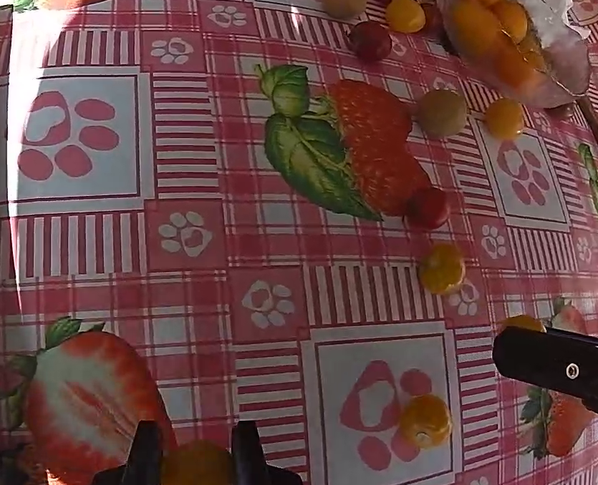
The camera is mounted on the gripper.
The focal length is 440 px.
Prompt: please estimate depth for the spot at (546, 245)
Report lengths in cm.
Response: 23.9 centimetres

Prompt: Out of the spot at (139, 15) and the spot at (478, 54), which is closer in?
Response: the spot at (139, 15)

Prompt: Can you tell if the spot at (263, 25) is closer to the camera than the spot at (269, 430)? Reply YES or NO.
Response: NO

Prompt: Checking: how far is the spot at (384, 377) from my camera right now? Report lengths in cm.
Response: 17.3 centimetres

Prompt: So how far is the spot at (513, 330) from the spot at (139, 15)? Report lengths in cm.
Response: 21.8 centimetres

